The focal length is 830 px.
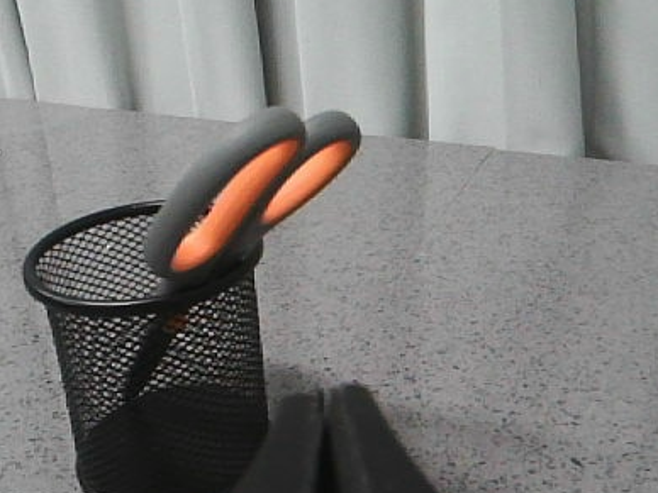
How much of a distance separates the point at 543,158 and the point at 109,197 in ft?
1.10

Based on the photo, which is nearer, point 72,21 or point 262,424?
point 262,424

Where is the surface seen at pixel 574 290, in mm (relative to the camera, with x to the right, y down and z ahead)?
(136, 24, 463)

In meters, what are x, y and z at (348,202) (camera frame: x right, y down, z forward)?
(0.014, -0.032, 0.592)

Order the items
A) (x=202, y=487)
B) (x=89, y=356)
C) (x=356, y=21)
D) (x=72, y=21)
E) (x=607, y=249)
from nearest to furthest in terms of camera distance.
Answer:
(x=89, y=356), (x=202, y=487), (x=607, y=249), (x=356, y=21), (x=72, y=21)

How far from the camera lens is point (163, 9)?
0.78m

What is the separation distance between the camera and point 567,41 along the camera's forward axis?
648mm

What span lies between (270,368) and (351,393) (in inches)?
11.82

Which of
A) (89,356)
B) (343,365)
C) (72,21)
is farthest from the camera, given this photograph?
(72,21)

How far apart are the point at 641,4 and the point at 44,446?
534 mm

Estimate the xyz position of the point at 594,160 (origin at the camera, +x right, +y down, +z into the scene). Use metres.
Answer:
(0.208, -0.068, 0.652)

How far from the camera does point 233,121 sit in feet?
2.56

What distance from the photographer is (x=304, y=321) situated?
17.60 inches

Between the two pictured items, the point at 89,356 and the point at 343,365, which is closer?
the point at 89,356

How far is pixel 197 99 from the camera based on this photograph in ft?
2.58

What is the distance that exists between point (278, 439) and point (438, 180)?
536mm

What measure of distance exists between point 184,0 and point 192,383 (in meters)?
0.52

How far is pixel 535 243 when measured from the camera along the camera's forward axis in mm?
521

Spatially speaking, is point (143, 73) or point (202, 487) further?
point (143, 73)

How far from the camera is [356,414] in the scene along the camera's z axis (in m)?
0.10

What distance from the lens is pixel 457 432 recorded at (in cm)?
35.7

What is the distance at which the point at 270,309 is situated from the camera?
1.509ft

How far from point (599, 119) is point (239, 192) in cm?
51.4
